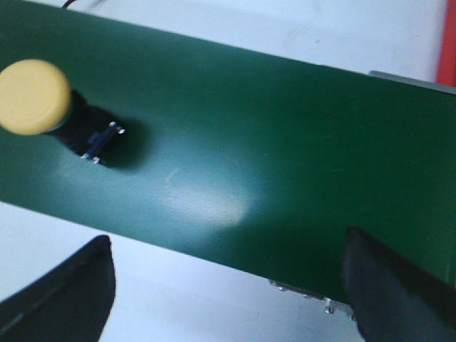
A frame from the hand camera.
Depth-wise, along the approach, the smooth yellow plastic button lies in front of the fingers by 5.9 centimetres.
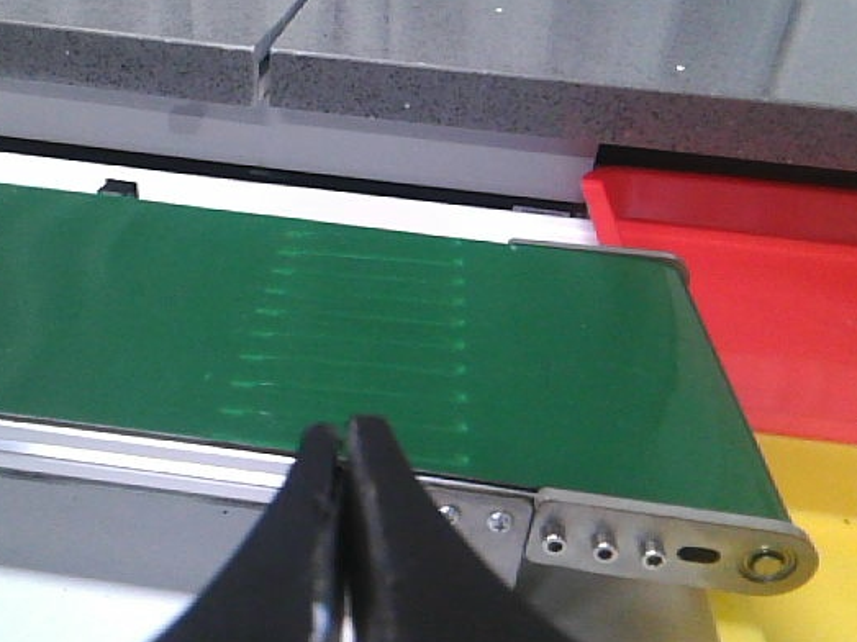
Depth-wise, along the approach, the yellow plastic tray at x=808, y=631 lies in front of the fingers by 12.3 centimetres.
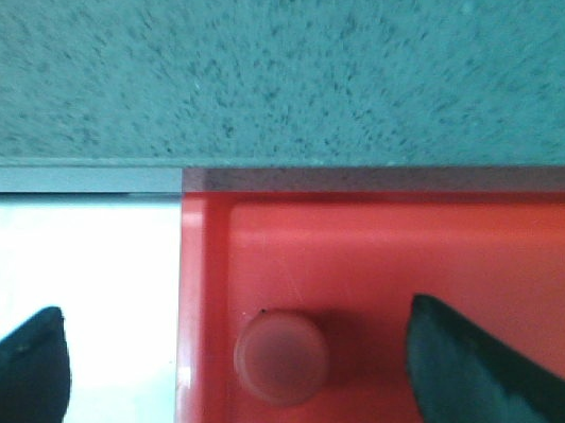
Depth-wise, along the approach, the red plastic tray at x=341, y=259 lies in front of the fingers by 15.9 centimetres.
